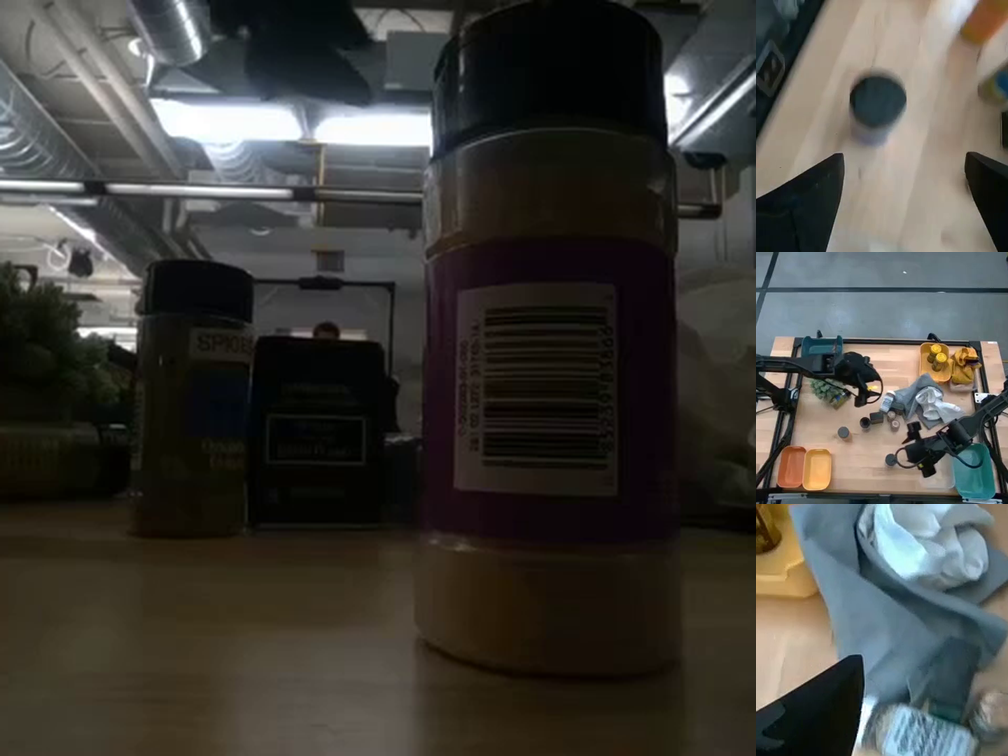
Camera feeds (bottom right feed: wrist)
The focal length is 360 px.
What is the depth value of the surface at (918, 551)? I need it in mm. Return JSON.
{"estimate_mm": 298}
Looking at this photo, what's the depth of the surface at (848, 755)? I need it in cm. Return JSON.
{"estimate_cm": 9.6}
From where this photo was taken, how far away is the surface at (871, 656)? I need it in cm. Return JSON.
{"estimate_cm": 34.6}
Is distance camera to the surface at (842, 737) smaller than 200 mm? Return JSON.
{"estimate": true}
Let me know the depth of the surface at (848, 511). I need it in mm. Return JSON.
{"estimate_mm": 337}
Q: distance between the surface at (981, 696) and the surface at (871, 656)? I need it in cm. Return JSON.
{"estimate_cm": 10.8}
